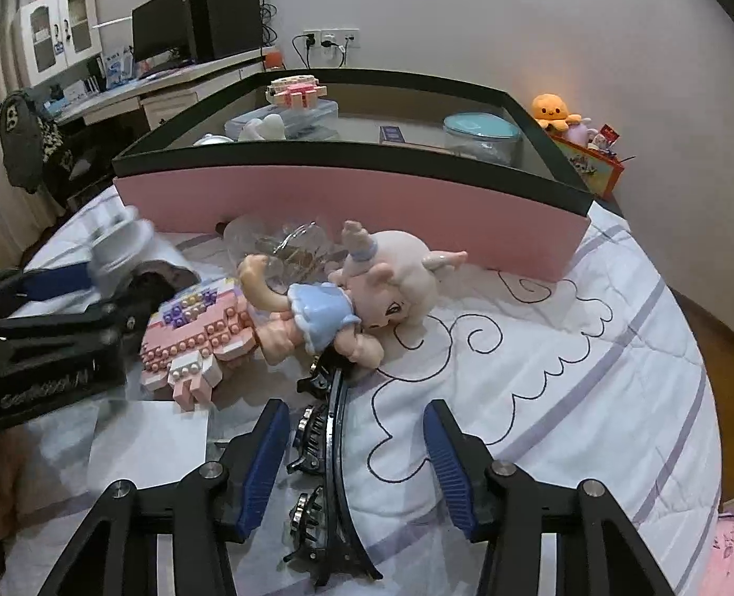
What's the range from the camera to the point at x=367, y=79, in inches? Looking through the camera, the point at x=367, y=79 is about 11.3 inches away.
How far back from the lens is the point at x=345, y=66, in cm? The camera sees the point at x=345, y=66 at a depth of 108.0 centimetres.
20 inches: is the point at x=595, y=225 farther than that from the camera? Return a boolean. false
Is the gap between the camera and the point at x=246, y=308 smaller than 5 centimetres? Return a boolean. false
